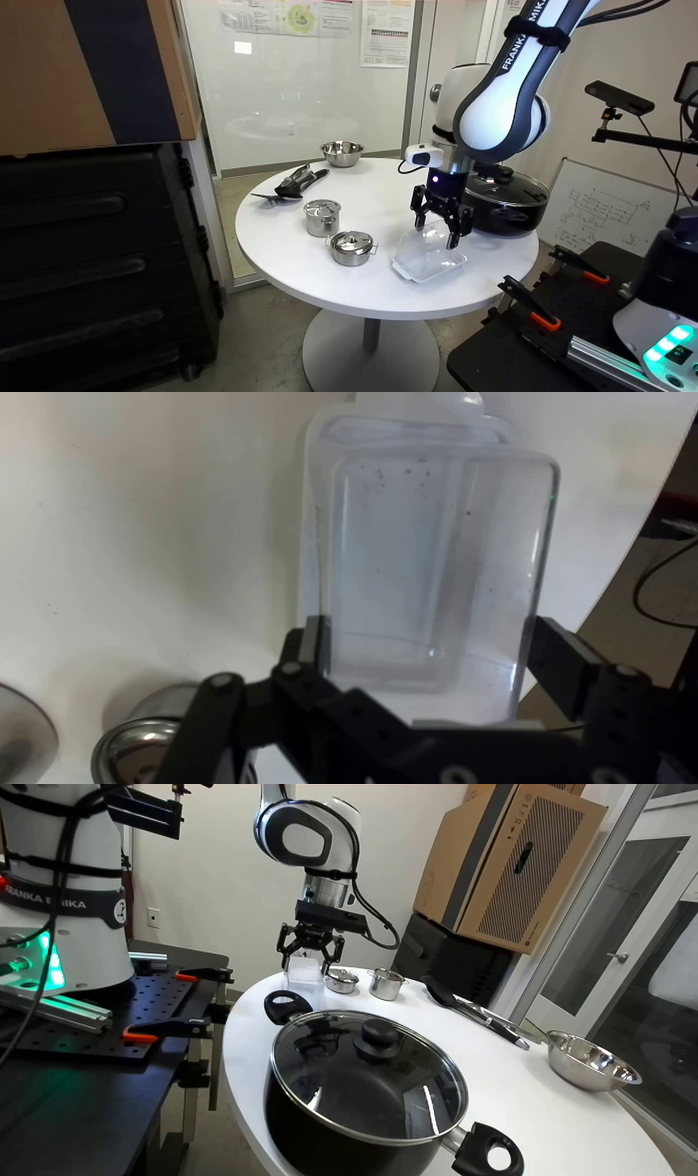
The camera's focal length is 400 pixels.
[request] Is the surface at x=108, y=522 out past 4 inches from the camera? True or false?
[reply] True
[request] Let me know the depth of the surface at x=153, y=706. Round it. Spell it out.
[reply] Nine inches
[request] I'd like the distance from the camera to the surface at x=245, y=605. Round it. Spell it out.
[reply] Nine inches
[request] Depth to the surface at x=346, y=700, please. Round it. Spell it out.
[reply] Four inches
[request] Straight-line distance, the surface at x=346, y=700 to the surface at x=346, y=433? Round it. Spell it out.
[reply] Six inches
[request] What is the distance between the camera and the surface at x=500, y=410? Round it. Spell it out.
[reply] Eight inches
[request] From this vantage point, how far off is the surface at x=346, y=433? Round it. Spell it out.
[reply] Eight inches
